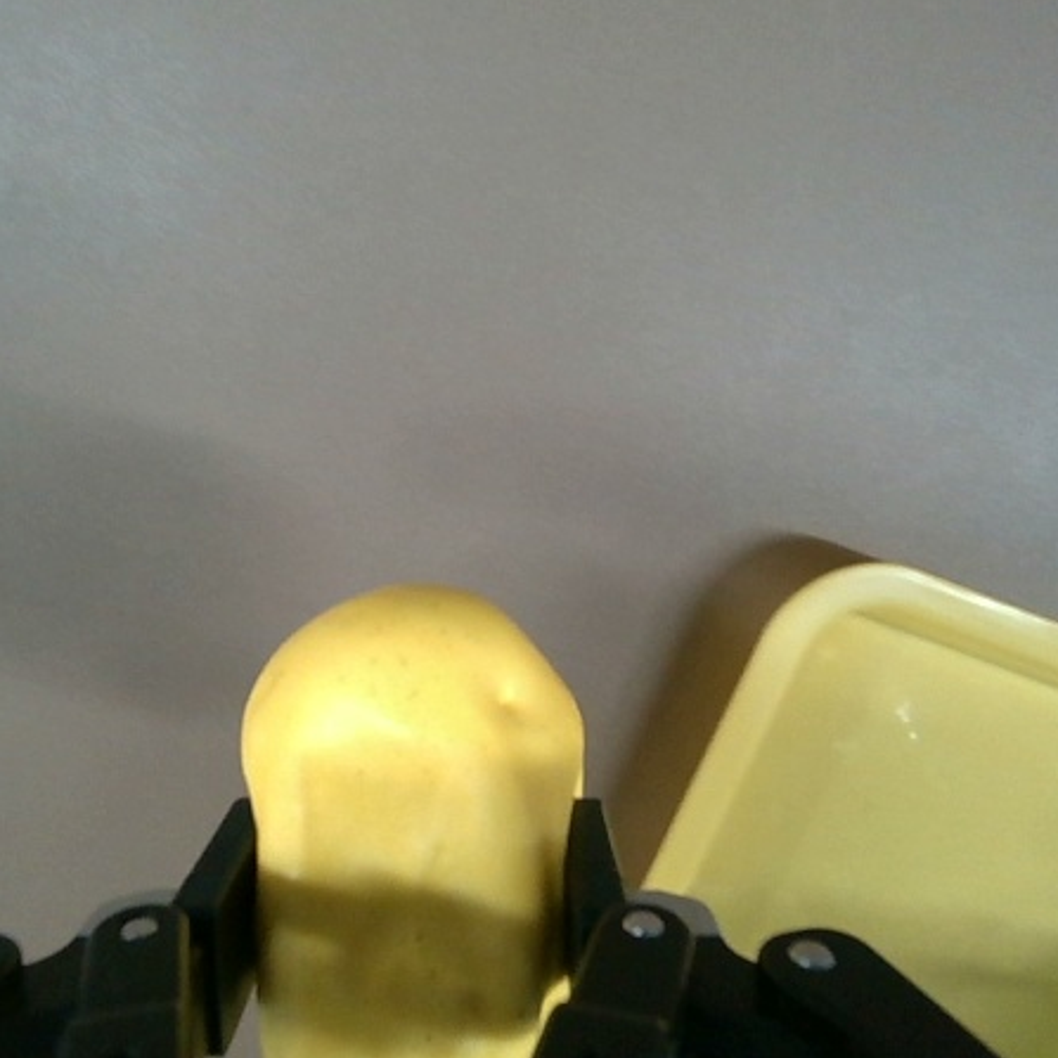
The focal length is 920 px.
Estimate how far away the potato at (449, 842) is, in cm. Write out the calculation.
True size ≈ 4.7 cm
Edges: (256, 842), (564, 842)
Apparent size = 564 − 256 = 308 px
Distance from the camera = focal length × true size ÷ apparent size = 920 × 4.7 ÷ 308 = 14.0 cm
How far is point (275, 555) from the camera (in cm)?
29.9
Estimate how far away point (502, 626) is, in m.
0.151
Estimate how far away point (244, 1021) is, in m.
0.339
